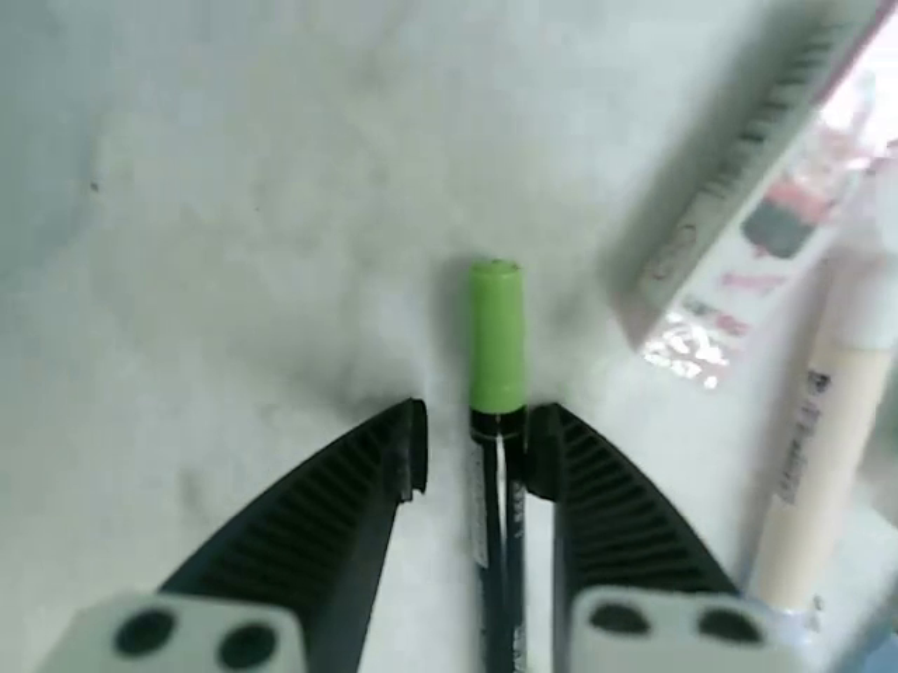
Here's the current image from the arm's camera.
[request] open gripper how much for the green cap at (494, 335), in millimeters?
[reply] 10 mm
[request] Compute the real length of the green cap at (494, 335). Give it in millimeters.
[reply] 32 mm
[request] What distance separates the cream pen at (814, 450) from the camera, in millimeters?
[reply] 128 mm
